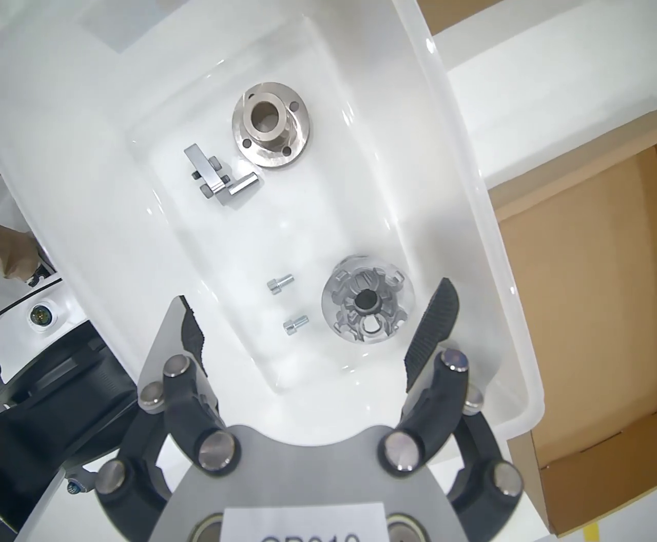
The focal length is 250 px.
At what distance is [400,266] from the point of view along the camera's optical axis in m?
0.207

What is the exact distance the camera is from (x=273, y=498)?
51 millimetres

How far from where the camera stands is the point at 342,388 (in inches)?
9.45

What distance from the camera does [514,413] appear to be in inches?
5.27

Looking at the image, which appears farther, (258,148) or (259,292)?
(259,292)

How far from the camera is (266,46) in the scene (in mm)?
169

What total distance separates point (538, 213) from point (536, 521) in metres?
0.396

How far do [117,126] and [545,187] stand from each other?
29.4 centimetres

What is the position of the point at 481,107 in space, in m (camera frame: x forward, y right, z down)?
(0.173, 0.118, -0.118)

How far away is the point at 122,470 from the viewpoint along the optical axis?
6.2 cm

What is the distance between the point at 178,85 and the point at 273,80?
0.072 m

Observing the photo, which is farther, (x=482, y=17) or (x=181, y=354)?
(x=482, y=17)

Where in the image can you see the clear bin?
[464, 168]

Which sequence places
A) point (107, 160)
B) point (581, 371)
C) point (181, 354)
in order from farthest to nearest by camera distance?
1. point (581, 371)
2. point (107, 160)
3. point (181, 354)

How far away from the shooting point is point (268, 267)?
212 millimetres

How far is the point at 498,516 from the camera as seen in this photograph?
0.056 metres

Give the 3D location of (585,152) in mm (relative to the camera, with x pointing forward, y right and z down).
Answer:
(153, 180, -79)

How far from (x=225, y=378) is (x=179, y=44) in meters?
0.282
